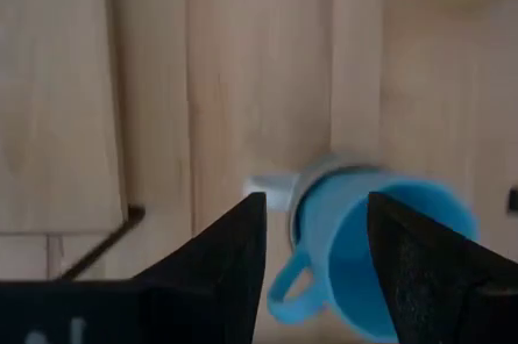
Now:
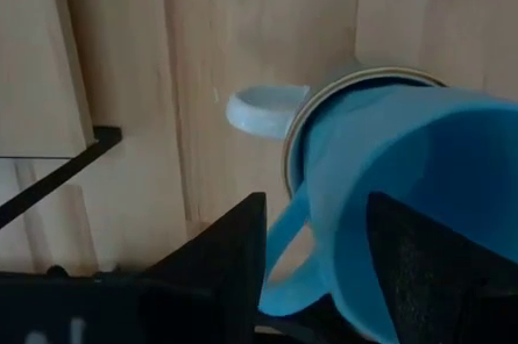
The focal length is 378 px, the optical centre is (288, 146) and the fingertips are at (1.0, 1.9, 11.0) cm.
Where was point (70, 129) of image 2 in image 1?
[111, 208]
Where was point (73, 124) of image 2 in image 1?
[114, 204]
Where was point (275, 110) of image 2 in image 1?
[277, 191]
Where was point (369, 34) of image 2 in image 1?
[342, 134]
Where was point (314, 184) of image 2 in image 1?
[310, 237]
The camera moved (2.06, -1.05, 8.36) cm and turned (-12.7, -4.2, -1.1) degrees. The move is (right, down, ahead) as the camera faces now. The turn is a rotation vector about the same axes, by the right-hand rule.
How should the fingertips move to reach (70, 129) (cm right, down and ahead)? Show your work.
In image 1: (111, 208)
Lens distortion: small
Without the rotation = (111, 208) rotated by (12.7, 4.2, 1.1) degrees = (145, 120)
Parallax in x = 145 − 70 = 75 px
Pixels from centre = 145 − 288 = -143 px
Depth = (focal length × move right − pixels from centre × move ahead) / parallax = (378 × 2.06 − (-143) × 8.36) / 75 = (778.68 − (-1195.48)) / 75 = 1974.16 / 75 = 26.3 cm
Right of the camera = (x − centre x) × depth / focal length = (70 − 288) × 26.3 / 378 = -15.2 cm
Down from the camera = (y − centre y) × depth / focal length = (129 − 146) × 26.3 / 378 = -1.2 cm
From the fingertips = (right, down, depth) − fingertips = (-15.2, -1.2, 26.3) − (1.0, 1.9, 11.0) = (-16.2, -3.1, 15.3) cm
Would the fingertips close on that exact spot? no
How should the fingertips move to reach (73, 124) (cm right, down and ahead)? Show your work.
In image 1: (114, 204)
Lens distortion: small
Without the rotation = (114, 204) rotated by (12.7, 4.2, 1.1) degrees = (148, 116)
Parallax in x = 148 − 73 = 75 px
Pixels from centre = 148 − 288 = -140 px
Depth = (focal length × move right − pixels from centre × move ahead) / parallax = (378 × 2.06 − (-140) × 8.36) / 75 = (778.68 − (-1170.4)) / 75 = 1949.08 / 75 = 26.0 cm
Right of the camera = (x − centre x) × depth / focal length = (73 − 288) × 26.0 / 378 = -14.8 cm
Down from the camera = (y − centre y) × depth / focal length = (124 − 146) × 26.0 / 378 = -1.5 cm
From the fingertips = (right, down, depth) − fingertips = (-14.8, -1.5, 26.0) − (1.0, 1.9, 11.0) = (-15.8, -3.4, 15.0) cm
Would the fingertips close on that exact spot? no
